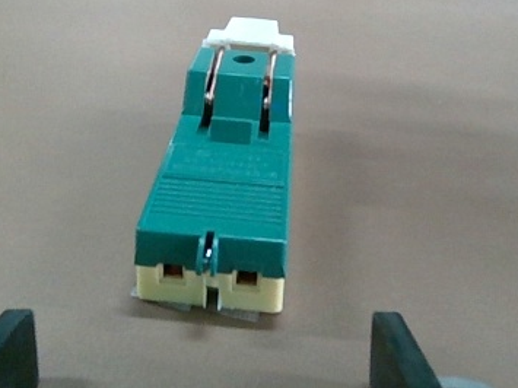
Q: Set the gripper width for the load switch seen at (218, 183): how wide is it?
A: approx. 43 millimetres
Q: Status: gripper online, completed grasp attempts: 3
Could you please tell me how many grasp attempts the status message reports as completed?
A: The status message reports 3 completed grasp attempts.
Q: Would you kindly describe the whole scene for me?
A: A green and cream electrical device, which looks like a knife switch with copper-coloured blades and a white end piece, lies on a plain brownish surface. Two dark gripper fingers show at the bottom corners of the view. Nothing else stands out on the surface apart from a pale shape at the bottom edge.
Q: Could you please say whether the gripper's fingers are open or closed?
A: They are open.
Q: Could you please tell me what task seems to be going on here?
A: The gripper seems to be positioned to approach or pick up the object lying on the surface in front of it.
